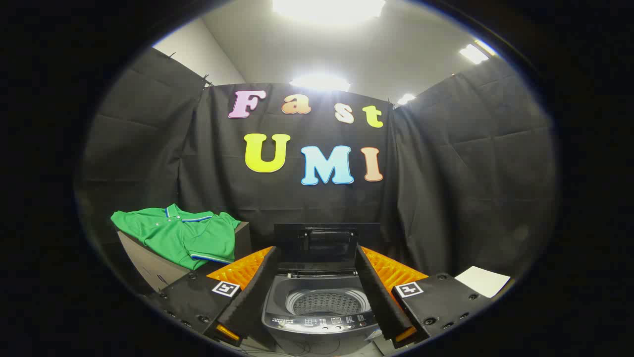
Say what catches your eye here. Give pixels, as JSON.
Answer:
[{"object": "box", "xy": [148, 269]}, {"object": "green shirt", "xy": [181, 235]}, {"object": "open washing machine", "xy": [319, 309]}]

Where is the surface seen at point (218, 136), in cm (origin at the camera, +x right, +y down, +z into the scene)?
(-73.7, -40.1, 94.5)

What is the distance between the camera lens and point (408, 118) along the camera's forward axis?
1.149 meters

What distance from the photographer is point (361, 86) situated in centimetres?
245.1

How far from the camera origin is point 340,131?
1176 millimetres

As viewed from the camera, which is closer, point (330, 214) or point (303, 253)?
point (303, 253)

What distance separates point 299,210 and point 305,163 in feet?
1.222

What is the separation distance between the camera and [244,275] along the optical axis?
86 mm

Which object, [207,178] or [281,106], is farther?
[281,106]

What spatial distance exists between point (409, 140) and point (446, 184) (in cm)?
55.5

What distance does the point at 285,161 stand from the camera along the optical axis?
108.8 cm

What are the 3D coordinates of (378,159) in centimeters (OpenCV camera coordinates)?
(44.8, -23.5, 120.8)

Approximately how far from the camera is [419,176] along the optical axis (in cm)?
101.5

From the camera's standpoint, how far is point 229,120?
989 mm

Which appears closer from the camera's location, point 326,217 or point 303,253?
point 303,253

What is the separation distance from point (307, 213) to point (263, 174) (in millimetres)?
421

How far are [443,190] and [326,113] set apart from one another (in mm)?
1071

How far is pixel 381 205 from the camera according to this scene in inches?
46.54
